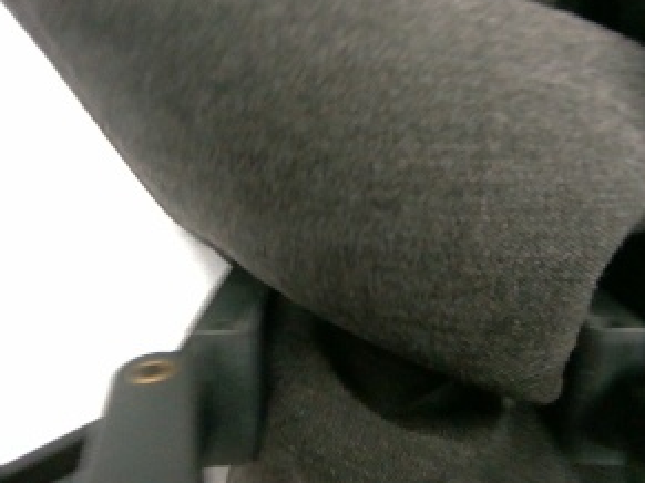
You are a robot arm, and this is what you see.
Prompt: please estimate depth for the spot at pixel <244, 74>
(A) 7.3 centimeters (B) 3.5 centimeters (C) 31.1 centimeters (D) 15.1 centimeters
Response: (A)

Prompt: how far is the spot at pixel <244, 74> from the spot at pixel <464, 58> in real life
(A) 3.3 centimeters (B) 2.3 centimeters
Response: (A)

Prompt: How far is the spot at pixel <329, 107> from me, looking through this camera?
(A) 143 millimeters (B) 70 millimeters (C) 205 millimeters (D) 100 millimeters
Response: (B)

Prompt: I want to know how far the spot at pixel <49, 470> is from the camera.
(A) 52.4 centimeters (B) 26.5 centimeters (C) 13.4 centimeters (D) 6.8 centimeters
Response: (D)

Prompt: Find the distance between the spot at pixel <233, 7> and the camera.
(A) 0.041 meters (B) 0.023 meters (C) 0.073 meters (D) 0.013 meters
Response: (C)

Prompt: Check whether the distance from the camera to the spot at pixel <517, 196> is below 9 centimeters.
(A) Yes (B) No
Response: (A)

